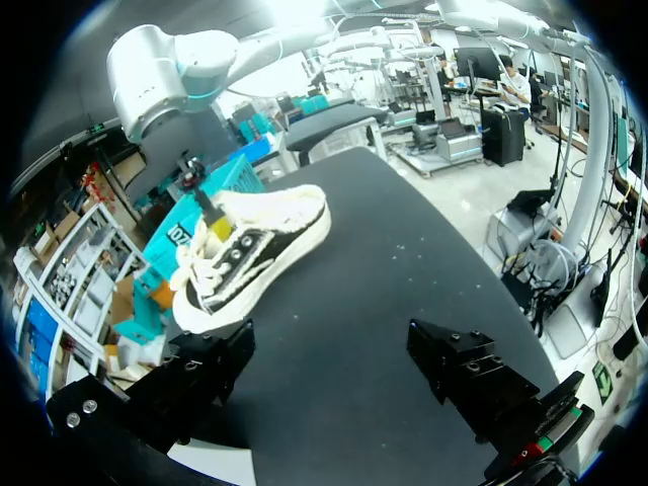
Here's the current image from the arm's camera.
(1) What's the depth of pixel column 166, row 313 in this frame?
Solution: 134.7 cm
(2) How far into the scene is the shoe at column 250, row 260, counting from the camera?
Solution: 20.9 cm
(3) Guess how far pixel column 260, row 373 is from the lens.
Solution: 26.2 cm
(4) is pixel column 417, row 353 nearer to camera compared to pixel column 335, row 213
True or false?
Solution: true
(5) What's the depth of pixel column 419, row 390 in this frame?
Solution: 18.3 cm
